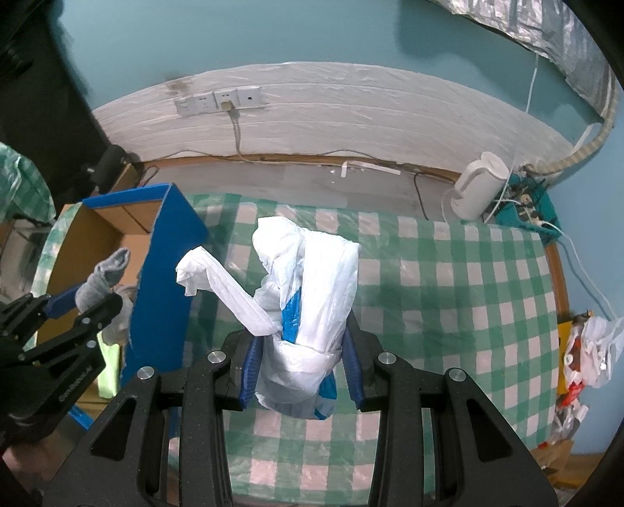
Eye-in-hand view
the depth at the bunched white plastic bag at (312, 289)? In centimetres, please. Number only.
9.5
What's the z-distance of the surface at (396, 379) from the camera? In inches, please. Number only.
2.6
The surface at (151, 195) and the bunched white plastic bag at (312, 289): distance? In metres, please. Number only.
0.277
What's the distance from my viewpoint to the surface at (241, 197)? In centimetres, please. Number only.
35.8
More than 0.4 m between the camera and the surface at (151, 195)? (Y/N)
N
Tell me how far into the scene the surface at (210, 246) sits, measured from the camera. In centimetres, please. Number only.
32.9
